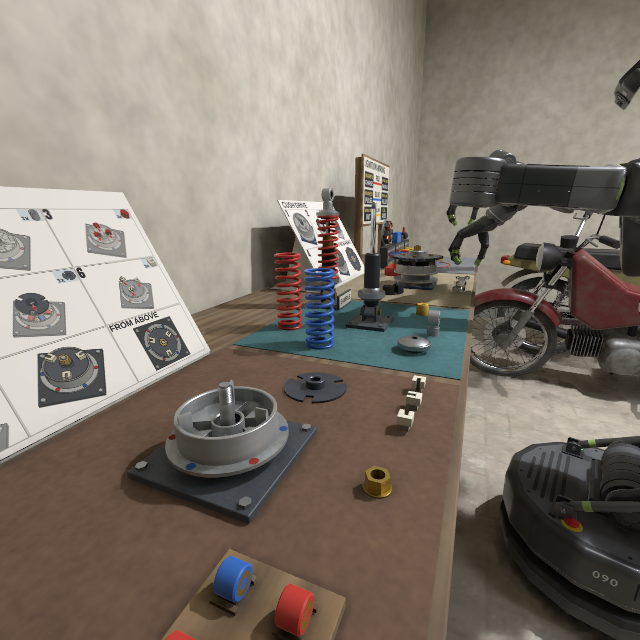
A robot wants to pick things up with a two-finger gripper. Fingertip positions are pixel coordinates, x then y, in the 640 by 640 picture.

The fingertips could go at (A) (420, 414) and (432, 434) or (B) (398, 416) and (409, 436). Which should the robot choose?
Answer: B

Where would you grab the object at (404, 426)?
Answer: [[386, 421], [423, 429]]

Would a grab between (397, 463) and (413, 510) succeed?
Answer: No

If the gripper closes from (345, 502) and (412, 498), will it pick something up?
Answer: No

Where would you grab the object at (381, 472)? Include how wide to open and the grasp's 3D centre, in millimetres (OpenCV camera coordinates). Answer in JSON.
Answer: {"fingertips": [[351, 482], [403, 488]], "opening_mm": 44, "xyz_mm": [49, 141, 309]}

